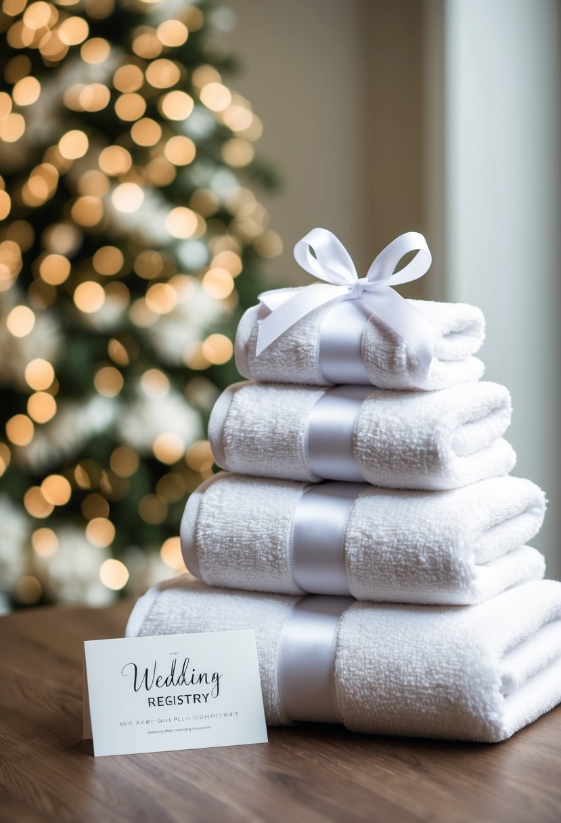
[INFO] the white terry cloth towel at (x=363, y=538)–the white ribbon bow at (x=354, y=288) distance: 160 millimetres
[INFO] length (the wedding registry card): 101 millimetres
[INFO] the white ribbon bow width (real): 99 millimetres
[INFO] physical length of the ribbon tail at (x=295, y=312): 60 millimetres
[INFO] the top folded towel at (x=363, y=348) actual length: 146 millimetres
